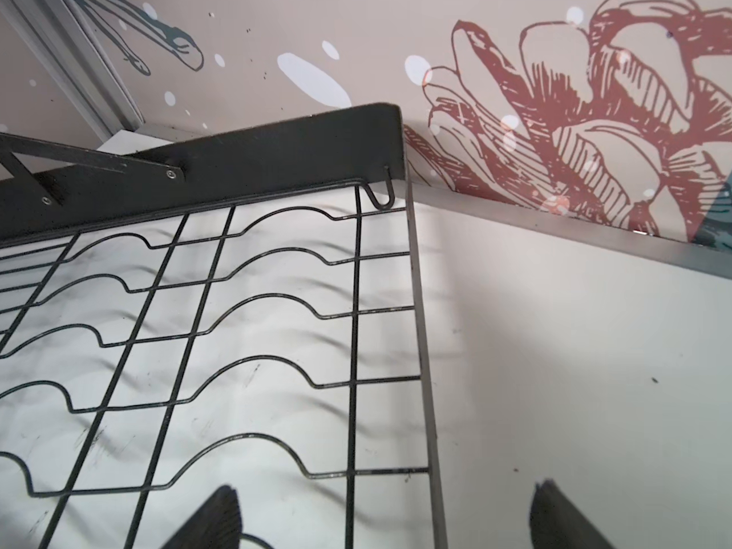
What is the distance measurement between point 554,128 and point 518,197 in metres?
0.056

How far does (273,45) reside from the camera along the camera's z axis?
0.303 metres

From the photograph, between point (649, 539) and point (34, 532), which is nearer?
point (649, 539)

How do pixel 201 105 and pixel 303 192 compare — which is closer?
pixel 303 192

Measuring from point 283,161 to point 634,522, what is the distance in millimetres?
253

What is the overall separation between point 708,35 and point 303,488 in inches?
10.82

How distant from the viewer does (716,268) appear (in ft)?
0.745

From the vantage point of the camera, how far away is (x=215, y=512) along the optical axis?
0.274ft

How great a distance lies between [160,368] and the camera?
0.216 meters

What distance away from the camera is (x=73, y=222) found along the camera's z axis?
11.59 inches

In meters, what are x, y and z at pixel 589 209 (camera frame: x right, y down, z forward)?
(0.158, -0.042, 0.263)

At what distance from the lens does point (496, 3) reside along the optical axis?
0.695 ft

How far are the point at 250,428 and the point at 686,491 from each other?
0.192 meters

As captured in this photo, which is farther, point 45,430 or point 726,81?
point 45,430

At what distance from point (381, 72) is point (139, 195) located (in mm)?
186

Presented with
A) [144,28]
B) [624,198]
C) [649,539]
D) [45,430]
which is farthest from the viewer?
[144,28]

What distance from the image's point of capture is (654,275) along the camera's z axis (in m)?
0.210

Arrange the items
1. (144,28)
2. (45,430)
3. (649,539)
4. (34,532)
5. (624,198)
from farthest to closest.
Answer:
1. (144,28)
2. (624,198)
3. (45,430)
4. (34,532)
5. (649,539)

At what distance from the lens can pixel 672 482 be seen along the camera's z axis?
0.151 metres

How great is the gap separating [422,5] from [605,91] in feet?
0.383

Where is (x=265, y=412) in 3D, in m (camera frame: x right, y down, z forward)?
(-0.049, 0.064, 0.191)

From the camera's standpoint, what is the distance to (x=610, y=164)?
0.782 feet

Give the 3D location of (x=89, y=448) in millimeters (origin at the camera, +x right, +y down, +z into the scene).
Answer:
(-136, 81, 196)
